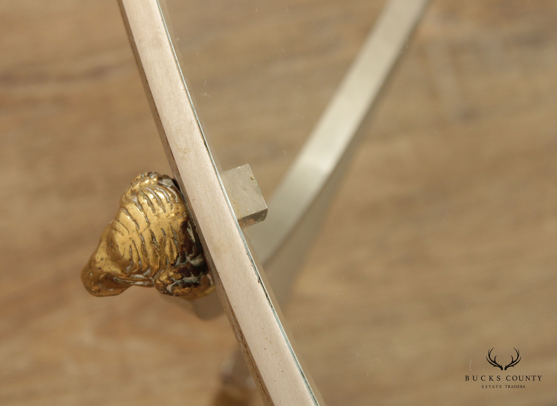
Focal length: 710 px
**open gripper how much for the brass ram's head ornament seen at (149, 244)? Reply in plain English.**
The width across the brass ram's head ornament seen at (149, 244) works out to 5.0 centimetres.

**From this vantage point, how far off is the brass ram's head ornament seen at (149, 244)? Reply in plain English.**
The estimated depth of the brass ram's head ornament seen at (149, 244) from the camera is 28.0 centimetres.

